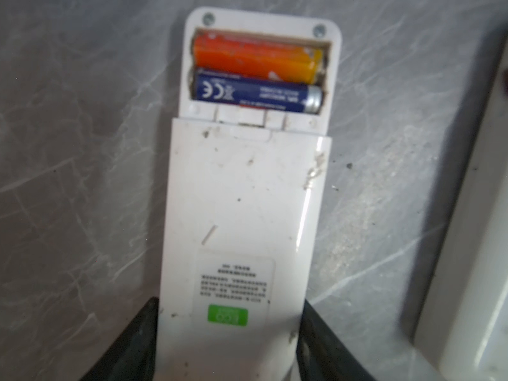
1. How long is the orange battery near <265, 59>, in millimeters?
45 mm.
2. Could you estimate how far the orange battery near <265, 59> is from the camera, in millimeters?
72 mm.
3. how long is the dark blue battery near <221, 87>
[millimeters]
43 mm.
